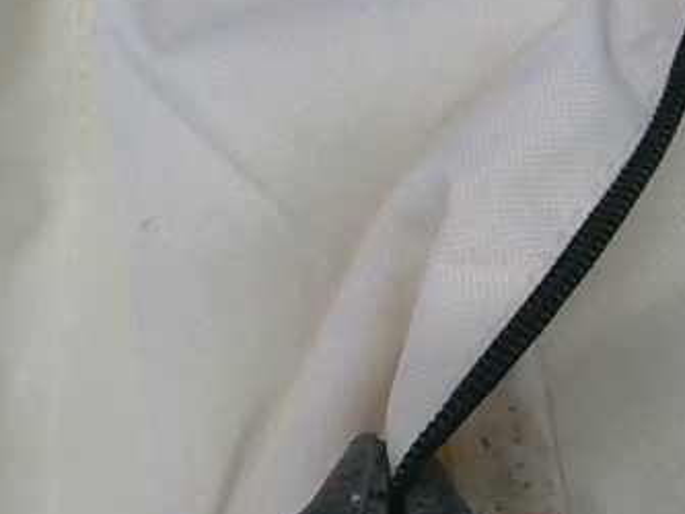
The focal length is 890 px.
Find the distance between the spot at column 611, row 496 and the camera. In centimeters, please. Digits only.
16.7

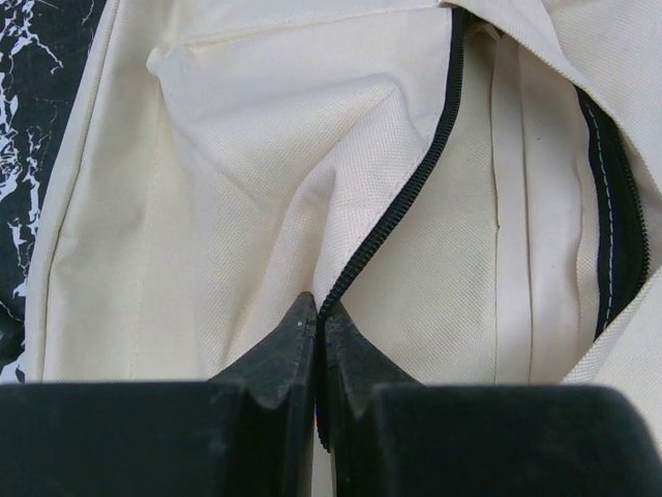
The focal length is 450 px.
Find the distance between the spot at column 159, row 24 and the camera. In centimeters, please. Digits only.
21.4

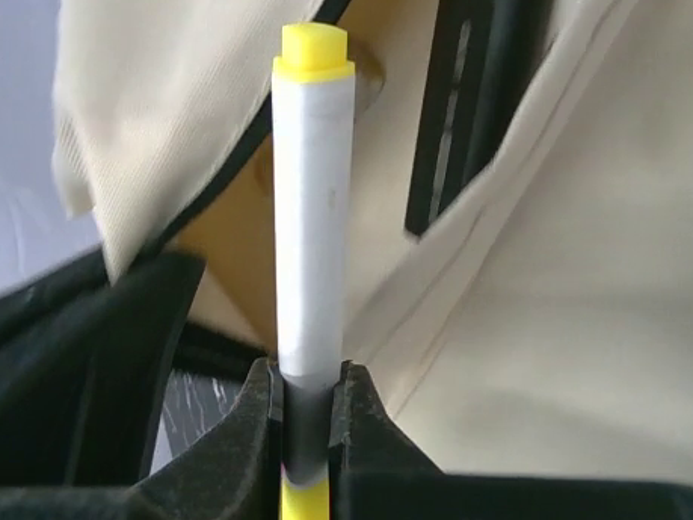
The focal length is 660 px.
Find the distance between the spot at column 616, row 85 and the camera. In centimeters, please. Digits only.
13.9

